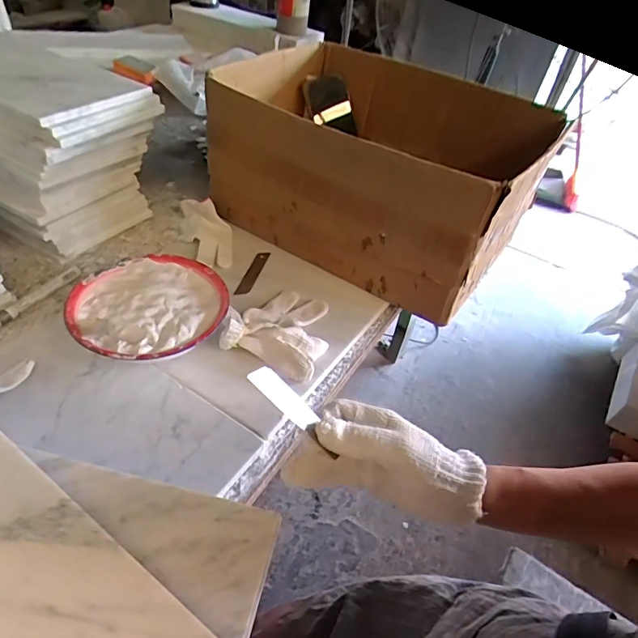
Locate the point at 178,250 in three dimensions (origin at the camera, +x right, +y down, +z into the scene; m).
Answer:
(-0.205, -0.100, 0.689)

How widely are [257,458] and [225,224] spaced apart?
0.39 metres

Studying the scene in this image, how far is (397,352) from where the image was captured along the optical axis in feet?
5.02

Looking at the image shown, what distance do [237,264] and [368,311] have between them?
0.20 m

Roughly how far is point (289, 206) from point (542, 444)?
1.33m

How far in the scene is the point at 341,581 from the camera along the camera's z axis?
3.639 ft

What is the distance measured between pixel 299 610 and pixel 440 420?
105.1 centimetres

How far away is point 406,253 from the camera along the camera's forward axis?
0.57m

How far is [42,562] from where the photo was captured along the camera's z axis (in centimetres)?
31.0

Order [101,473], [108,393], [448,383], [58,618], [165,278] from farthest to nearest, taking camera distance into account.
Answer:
[448,383], [165,278], [108,393], [101,473], [58,618]

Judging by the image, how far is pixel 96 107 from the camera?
0.54 meters

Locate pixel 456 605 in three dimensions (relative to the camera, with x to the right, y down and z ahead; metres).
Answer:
(0.122, 0.254, 0.419)

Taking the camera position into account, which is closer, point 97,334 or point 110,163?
point 97,334

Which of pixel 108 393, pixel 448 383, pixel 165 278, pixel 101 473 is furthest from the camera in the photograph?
pixel 448 383

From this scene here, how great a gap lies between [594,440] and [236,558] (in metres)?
1.58

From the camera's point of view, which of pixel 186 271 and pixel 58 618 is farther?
pixel 186 271

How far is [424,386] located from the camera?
148.9cm

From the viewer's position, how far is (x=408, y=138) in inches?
31.59

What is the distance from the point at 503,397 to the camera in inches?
59.76

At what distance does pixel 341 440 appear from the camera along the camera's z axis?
13.49 inches

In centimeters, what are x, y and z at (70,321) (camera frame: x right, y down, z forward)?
(-26.1, 0.2, 49.5)

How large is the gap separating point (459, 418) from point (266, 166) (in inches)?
45.26

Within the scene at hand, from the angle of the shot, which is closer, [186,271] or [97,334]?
[97,334]
